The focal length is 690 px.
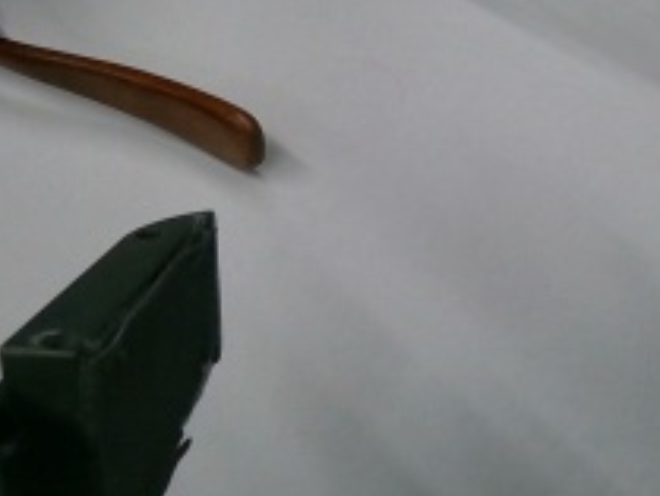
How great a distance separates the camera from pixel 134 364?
0.234 ft

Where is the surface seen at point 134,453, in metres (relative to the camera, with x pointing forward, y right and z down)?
(0.073, -0.019, 0.020)

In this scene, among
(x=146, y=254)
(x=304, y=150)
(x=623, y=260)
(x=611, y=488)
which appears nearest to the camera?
(x=146, y=254)

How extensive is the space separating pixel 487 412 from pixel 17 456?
0.09 m

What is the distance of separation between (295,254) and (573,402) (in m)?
0.07

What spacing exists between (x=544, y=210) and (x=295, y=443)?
78 mm

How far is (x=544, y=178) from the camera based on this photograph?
0.17 meters

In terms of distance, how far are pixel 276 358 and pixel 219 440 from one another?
20 mm

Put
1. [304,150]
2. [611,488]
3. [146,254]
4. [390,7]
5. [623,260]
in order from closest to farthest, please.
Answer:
[146,254]
[611,488]
[623,260]
[304,150]
[390,7]

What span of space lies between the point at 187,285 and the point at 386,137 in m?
0.11

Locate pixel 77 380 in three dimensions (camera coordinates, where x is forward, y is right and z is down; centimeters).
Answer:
(6.4, -2.2, 1.2)

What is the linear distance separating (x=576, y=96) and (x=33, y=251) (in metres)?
0.15

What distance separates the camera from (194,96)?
18.6 centimetres

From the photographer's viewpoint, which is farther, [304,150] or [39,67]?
[39,67]

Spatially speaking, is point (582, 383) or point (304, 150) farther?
point (304, 150)

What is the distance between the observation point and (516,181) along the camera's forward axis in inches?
6.58

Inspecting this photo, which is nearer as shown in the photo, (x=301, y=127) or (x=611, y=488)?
(x=611, y=488)

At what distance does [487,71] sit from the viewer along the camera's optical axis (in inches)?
7.57

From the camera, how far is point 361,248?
0.539ft

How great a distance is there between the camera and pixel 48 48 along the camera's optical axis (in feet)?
0.71

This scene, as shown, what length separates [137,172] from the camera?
0.19 meters

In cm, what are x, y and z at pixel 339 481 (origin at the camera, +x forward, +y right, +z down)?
(13.4, 0.2, 4.4)

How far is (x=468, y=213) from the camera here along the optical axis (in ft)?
0.54
